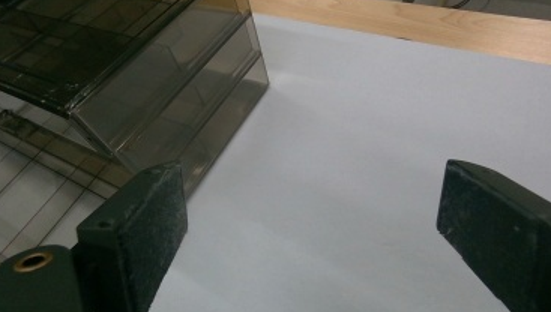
> Estimate the depth separation of the spot at 263,182 relative to the spot at 344,243. (Unit: inches) Use a full sentence.
The front-to-back separation from the spot at 344,243 back to the spot at 263,182 is 1.4 inches.
> How much is the distance from the spot at 263,182 to the spot at 231,198 (inches)? Use a full sentence.
The spot at 263,182 and the spot at 231,198 are 0.9 inches apart.
> How much distance lies between the spot at 499,68 and the spot at 344,243, point to point (inches)? Use a full sentence.
The spot at 344,243 lies at a distance from the spot at 499,68 of about 7.3 inches.
> Give me the depth of the spot at 499,68. (Unit: inches) Use a full sentence.
The estimated depth of the spot at 499,68 from the camera is 9.6 inches.
